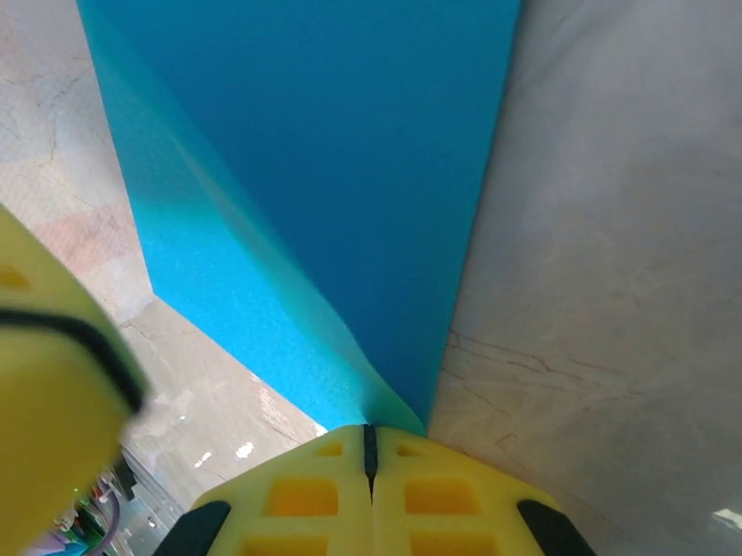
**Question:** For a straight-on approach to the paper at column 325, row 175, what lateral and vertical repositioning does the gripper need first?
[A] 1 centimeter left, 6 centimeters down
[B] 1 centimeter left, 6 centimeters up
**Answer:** B

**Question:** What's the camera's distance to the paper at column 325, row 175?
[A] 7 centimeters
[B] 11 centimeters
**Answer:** A

